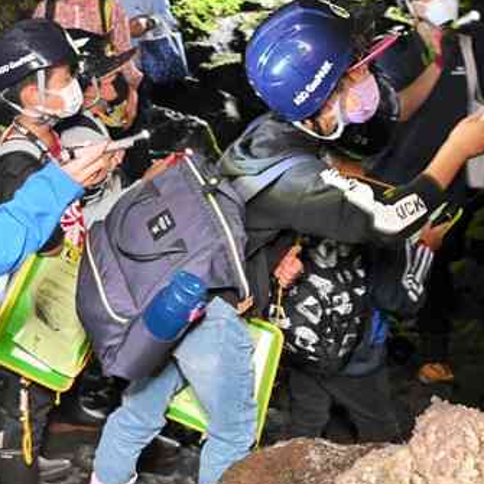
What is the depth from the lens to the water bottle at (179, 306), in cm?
338.5
